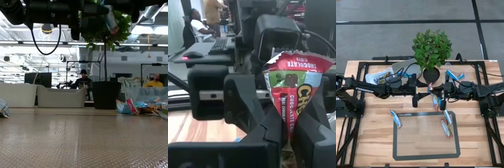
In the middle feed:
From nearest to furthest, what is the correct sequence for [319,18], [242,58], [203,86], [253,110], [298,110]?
[298,110] → [253,110] → [203,86] → [242,58] → [319,18]

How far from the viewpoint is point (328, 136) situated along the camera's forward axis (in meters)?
0.059

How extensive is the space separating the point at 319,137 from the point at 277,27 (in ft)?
0.426

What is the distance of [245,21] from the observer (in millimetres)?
223

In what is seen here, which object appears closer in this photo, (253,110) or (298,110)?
(298,110)

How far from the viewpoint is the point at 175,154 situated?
38 millimetres

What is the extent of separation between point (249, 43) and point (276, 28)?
0.086 metres

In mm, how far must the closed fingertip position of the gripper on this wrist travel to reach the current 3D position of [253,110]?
32

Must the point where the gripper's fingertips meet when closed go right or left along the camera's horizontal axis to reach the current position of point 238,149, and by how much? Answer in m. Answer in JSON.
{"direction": "left", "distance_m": 0.027}

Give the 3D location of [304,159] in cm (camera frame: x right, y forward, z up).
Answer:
(2.5, 6.9, -3.6)

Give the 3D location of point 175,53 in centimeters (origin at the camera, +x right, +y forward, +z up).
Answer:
(-206.0, 437.7, 81.6)

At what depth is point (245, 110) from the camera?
0.524ft

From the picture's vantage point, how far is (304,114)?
8.4 cm

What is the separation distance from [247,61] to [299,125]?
7.11 inches

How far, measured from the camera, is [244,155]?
0.036 metres

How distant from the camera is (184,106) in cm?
62.7

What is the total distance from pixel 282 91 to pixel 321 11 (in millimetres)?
4227

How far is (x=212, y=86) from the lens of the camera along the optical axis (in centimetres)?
16.6

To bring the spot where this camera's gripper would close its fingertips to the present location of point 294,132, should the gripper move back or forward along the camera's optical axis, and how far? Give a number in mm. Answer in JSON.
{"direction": "back", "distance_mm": 24}

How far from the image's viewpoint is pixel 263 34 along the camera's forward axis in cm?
16.1

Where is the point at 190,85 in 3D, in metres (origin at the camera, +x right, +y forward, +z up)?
(-0.062, 0.162, -0.002)

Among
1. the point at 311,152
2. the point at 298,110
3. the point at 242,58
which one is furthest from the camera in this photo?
the point at 242,58

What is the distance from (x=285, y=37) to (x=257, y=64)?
0.049m

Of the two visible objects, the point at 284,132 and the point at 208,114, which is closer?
the point at 284,132

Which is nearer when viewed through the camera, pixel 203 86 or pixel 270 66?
pixel 270 66

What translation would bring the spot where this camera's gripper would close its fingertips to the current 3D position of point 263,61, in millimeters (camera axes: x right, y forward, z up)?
(-10, 77, 47)

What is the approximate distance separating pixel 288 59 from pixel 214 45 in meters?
1.258
